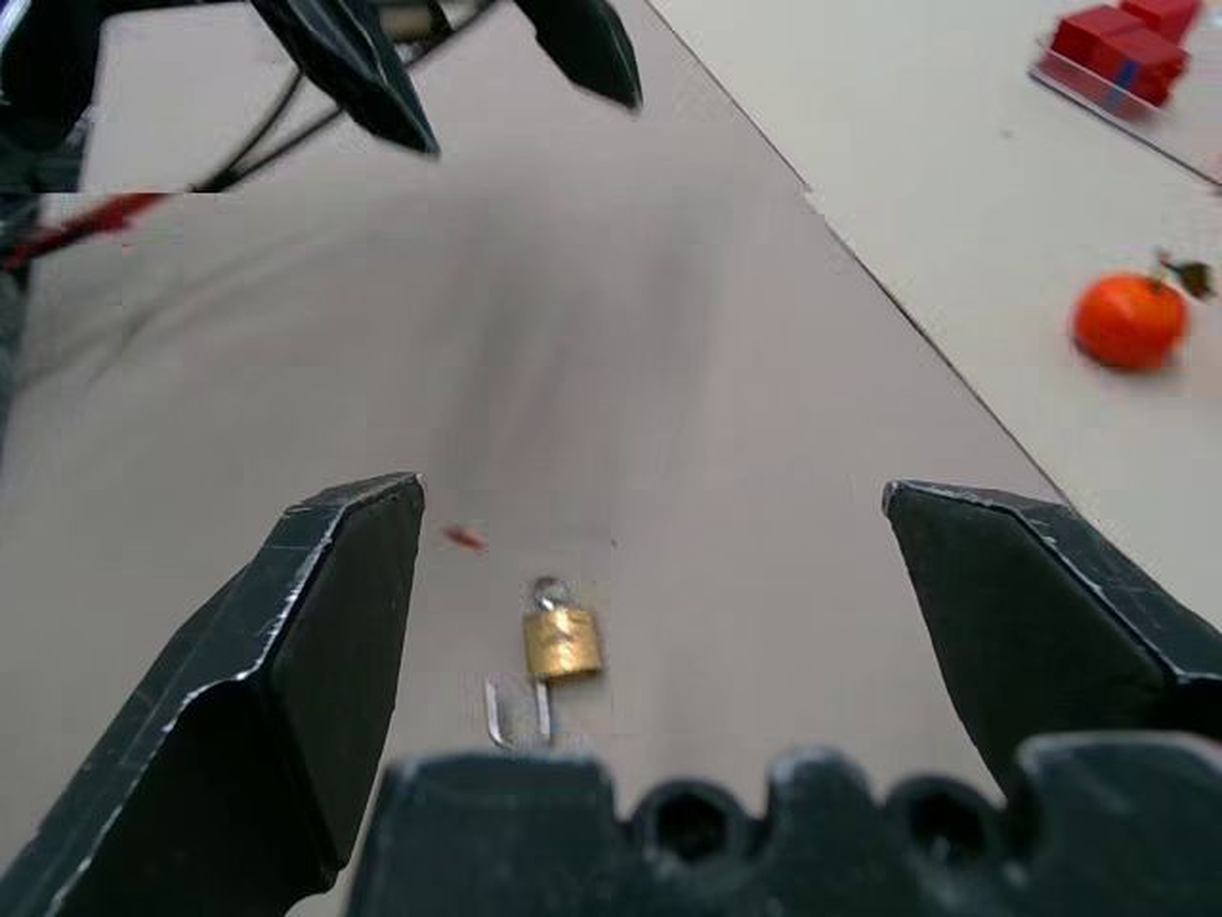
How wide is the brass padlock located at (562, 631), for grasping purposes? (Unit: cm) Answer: 2
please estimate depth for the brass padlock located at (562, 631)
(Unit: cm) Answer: 24
